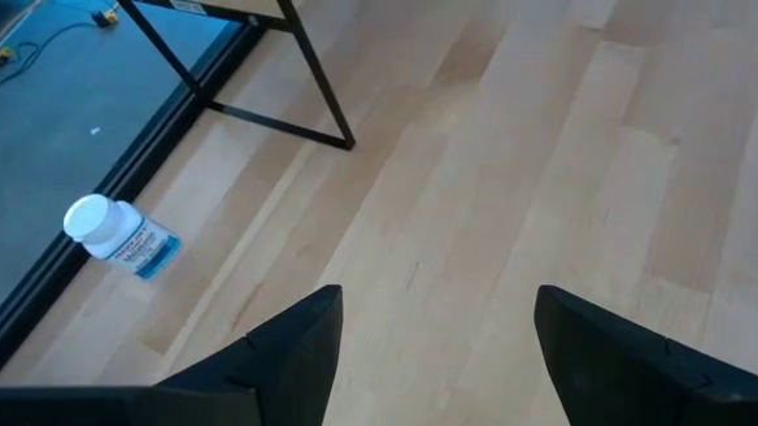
* **required lateral move for the white cap near 94,213:** Left.
* **remaining TCP advance to the white cap near 94,213:** 226mm.
* **tool tip to the small bottle near 117,234 along axis:** 231mm.
